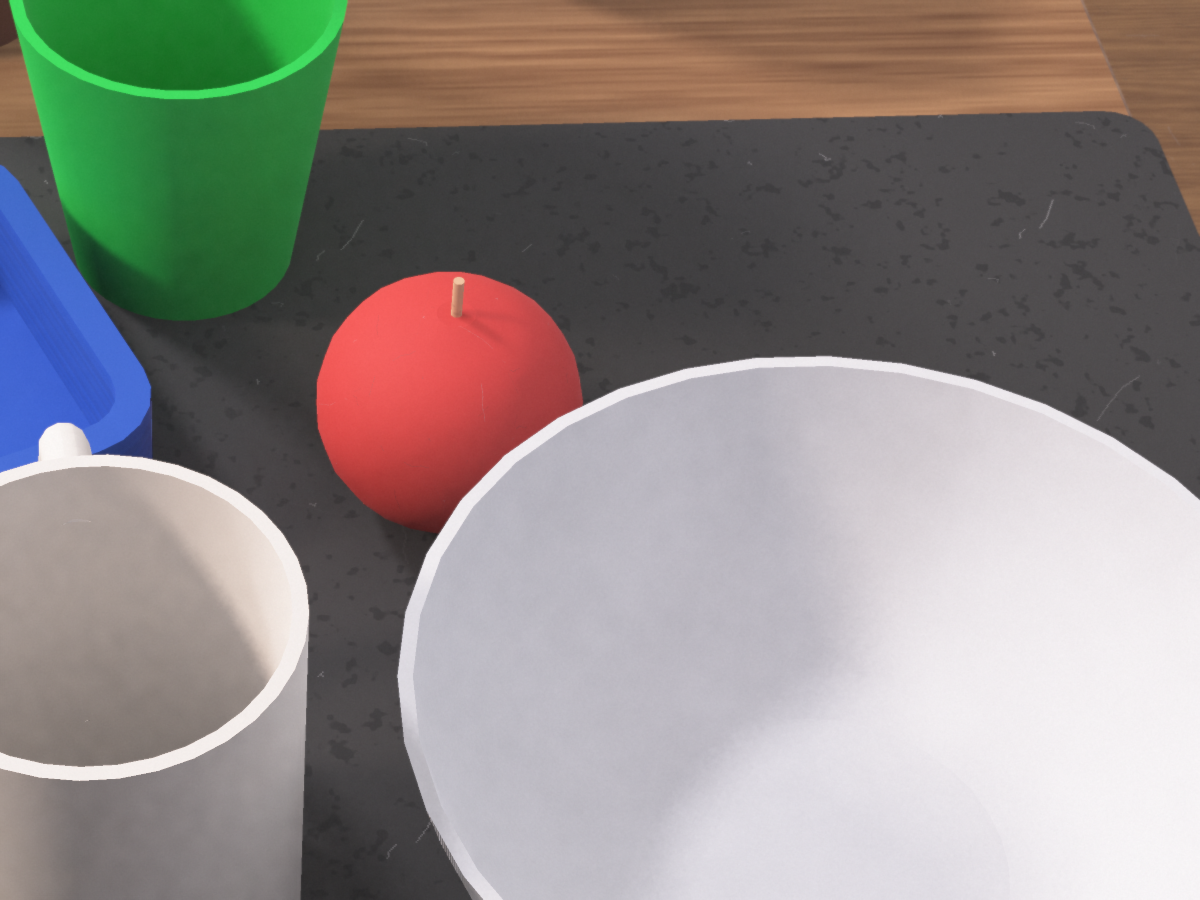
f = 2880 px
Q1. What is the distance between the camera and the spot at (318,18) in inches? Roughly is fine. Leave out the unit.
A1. 28

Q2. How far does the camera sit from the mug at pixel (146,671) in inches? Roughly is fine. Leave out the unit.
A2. 23

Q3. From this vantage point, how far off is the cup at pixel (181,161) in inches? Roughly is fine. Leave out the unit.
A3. 26

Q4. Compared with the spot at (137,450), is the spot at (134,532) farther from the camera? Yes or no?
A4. no

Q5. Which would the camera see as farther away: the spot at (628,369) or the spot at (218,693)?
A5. spot at (628,369)

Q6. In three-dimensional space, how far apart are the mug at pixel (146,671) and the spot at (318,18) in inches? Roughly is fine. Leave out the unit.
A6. 7

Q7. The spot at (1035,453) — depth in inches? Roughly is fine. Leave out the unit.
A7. 25

